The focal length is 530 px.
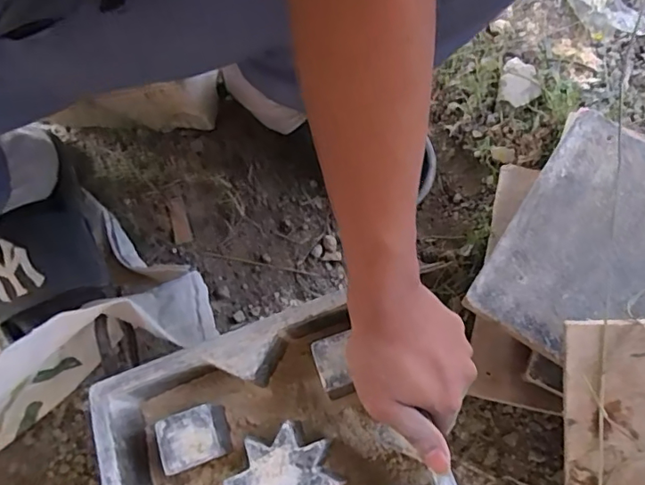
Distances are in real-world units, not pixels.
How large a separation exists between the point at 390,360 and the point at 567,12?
0.557m

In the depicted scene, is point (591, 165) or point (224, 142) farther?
point (224, 142)

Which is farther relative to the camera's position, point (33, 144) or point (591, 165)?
point (33, 144)

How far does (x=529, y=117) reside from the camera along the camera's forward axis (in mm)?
572

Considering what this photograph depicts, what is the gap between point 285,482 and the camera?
0.383m

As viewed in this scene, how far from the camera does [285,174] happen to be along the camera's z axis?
62.6cm

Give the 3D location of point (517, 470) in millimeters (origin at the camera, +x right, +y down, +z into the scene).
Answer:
(183, 213, 470)

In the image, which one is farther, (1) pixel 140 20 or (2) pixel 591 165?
(2) pixel 591 165

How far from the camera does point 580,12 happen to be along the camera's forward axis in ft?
2.096

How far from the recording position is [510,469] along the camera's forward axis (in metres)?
0.471

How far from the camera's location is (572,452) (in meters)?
0.399

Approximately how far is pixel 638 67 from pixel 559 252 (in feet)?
1.040

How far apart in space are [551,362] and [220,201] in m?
0.393

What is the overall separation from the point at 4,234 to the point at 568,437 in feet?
1.747

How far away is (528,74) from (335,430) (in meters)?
0.451

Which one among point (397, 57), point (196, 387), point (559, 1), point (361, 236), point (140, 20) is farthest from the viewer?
point (559, 1)

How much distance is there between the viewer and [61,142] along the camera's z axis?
0.664 meters

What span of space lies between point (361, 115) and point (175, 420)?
26.3 centimetres

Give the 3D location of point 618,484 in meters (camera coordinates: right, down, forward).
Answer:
(0.239, 0.196, 0.390)

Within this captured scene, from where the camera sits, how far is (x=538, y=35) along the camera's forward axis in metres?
0.622

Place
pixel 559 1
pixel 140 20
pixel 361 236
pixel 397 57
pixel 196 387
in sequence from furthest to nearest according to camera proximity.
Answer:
pixel 559 1 > pixel 196 387 > pixel 140 20 > pixel 361 236 > pixel 397 57

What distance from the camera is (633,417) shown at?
38.2 centimetres

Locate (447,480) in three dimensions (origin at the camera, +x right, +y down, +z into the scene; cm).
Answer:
(8.8, 16.4, 35.7)
